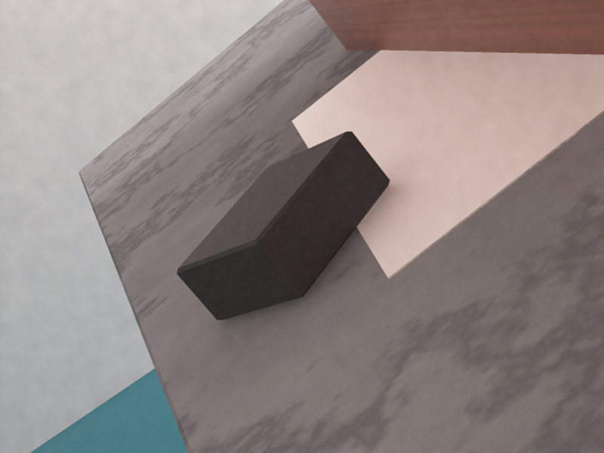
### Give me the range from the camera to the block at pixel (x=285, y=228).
~36.1 cm

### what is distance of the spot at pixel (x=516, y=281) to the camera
~27.2 cm

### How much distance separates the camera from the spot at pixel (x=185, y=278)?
~38.9 cm

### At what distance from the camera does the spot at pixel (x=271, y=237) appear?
~35.7 cm

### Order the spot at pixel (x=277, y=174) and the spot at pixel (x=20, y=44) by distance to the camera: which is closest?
The spot at pixel (x=277, y=174)

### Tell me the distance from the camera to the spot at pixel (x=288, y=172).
~39.6 cm

